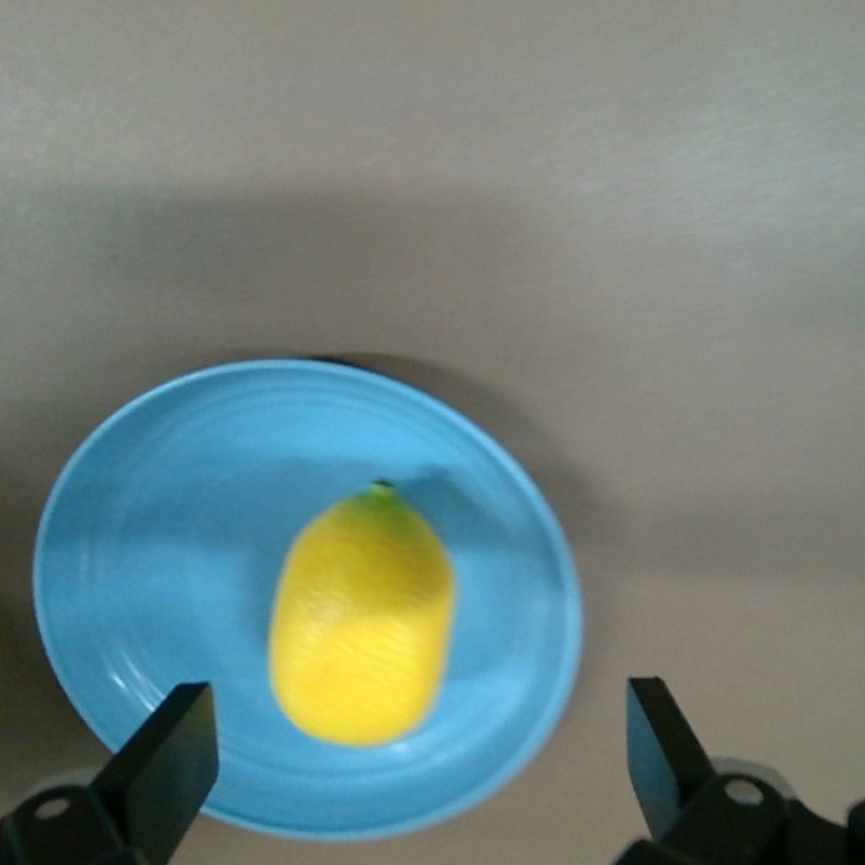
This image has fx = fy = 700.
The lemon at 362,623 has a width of 2.3 inches.
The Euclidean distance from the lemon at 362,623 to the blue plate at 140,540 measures 4.2 inches.
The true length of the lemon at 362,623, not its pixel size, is 3.3 inches.
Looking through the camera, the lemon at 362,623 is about 8.2 inches away.
